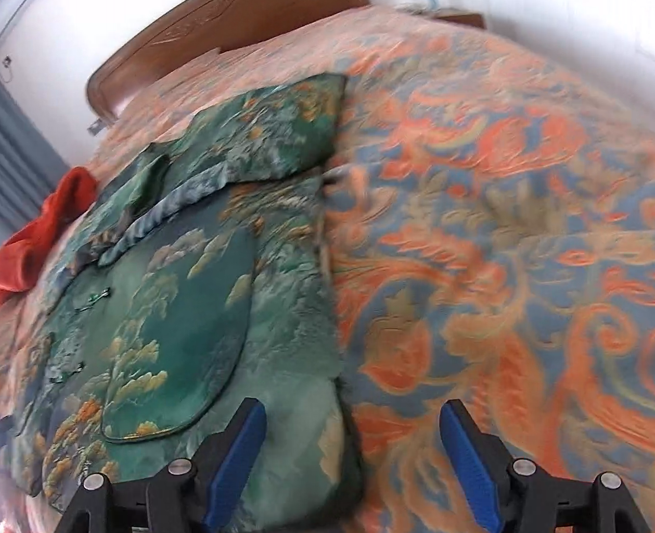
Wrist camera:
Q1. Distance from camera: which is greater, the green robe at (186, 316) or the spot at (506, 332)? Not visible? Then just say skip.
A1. the green robe at (186, 316)

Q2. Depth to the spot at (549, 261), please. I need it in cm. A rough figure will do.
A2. approx. 13 cm

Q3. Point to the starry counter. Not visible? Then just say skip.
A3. skip

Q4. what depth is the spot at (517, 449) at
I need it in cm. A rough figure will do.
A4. approx. 9 cm

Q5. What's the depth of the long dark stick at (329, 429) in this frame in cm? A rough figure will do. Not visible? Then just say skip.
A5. skip

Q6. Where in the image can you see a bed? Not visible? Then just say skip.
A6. (540, 248)

